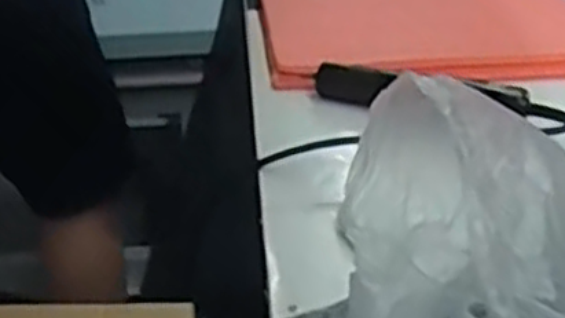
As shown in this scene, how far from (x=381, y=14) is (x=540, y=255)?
2.257 ft

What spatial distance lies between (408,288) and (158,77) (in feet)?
3.379

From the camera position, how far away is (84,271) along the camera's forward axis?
4.588 feet

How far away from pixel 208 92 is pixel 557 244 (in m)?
1.141

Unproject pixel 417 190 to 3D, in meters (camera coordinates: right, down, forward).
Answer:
(0.071, 0.017, 0.498)

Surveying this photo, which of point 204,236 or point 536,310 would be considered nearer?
point 536,310

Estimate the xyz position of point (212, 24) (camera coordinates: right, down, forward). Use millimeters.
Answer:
(-112, -215, 1482)

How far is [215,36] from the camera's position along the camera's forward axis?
148.7 cm

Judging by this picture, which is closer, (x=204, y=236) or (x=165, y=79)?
(x=165, y=79)

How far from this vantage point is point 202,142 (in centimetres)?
159.9

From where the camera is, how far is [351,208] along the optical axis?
1.613 ft

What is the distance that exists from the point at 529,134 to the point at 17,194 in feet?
3.517

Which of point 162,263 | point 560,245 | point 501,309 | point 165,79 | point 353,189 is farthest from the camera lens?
point 162,263

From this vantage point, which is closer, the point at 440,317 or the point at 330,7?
the point at 440,317

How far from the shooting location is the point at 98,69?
136.2cm

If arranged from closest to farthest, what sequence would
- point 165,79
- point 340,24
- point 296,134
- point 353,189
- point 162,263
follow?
1. point 353,189
2. point 296,134
3. point 340,24
4. point 165,79
5. point 162,263

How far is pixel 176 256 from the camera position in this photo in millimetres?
1671

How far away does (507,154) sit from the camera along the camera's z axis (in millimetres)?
465

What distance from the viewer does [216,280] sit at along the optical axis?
5.561 feet

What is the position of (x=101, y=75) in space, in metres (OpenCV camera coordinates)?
(-0.269, -0.124, 1.371)

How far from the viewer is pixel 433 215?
0.503 metres

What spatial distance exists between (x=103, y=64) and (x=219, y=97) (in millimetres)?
252

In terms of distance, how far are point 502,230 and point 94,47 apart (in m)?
1.003
